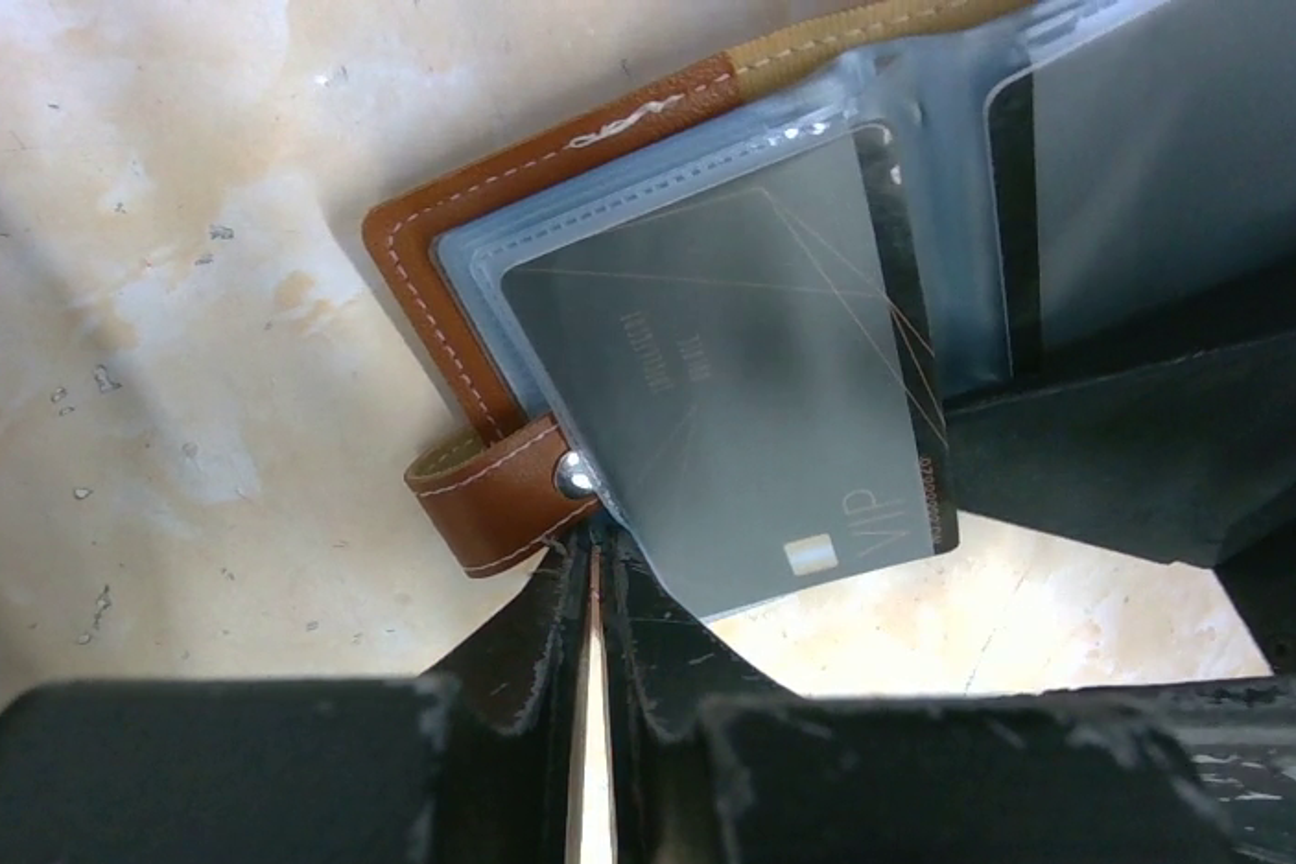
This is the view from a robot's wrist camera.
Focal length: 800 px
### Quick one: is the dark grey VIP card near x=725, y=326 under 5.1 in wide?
Yes

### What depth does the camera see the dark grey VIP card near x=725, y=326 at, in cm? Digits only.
12.7

